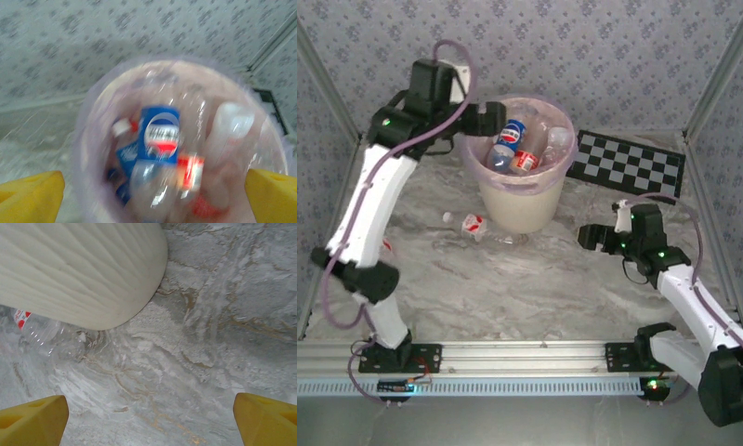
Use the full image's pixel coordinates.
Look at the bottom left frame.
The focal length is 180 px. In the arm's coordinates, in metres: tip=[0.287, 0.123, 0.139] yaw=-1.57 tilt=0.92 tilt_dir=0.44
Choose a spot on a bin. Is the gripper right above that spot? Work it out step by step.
Bin: pixel (79, 269)
Where the gripper would land: (207, 402)
Gap right in the picture ~ -0.074 m
Gap up in the picture ~ 0.117 m
Picture right, in the arm's axes = (cos(yaw), sin(yaw)) = (cos(-1.57), sin(-1.57)) = (0.001, -1.000)
Picture up, in the arm's axes = (-sin(yaw), cos(yaw)) = (1.000, 0.001)
Move = gap right * picture right + gap up * picture up = -0.074 * (0.001, -1.000) + 0.117 * (1.000, 0.001) = (0.117, 0.074) m
Target = tip + move = (0.287, 0.123) + (0.117, 0.074) = (0.404, 0.197) m
Distance to move = sqrt(0.117**2 + 0.074**2) = 0.138 m
Lined up (within 0.02 m)? 0.138 >= 0.02, so no
